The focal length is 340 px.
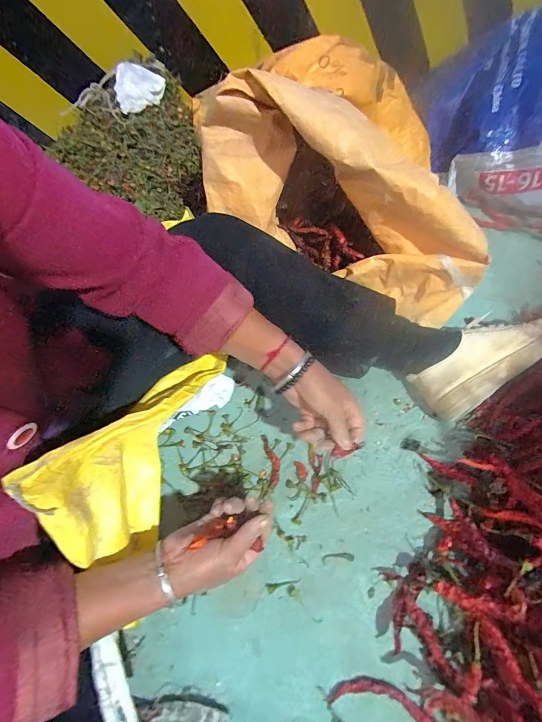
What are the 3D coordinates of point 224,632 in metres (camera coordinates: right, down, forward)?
(-0.053, 0.313, 0.391)

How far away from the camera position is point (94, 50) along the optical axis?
0.688 meters

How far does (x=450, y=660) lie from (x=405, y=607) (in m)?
0.064

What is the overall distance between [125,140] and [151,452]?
592mm

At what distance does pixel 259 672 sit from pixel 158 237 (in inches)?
18.96

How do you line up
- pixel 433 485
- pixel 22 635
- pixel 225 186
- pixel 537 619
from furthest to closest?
1. pixel 225 186
2. pixel 433 485
3. pixel 537 619
4. pixel 22 635

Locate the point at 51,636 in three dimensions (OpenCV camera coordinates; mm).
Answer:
(-179, 224, 277)

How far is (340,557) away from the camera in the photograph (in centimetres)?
42.4

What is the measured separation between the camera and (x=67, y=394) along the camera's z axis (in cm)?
40.6

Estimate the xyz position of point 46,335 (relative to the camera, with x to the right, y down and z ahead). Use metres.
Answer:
(-0.257, -0.029, 0.389)

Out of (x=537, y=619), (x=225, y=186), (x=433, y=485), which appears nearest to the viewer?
(x=537, y=619)

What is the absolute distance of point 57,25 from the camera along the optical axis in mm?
650

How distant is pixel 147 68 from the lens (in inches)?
25.19

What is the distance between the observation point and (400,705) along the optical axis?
352 millimetres

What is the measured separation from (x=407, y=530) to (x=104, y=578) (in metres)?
0.348

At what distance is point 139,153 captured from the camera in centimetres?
65.1

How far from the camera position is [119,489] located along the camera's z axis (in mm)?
375

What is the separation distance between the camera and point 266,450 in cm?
49.0

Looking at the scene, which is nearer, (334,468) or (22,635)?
(22,635)

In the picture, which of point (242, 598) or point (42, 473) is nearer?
point (42, 473)

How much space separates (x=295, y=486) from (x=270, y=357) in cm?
19.6

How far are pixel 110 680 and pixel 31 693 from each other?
0.088 meters
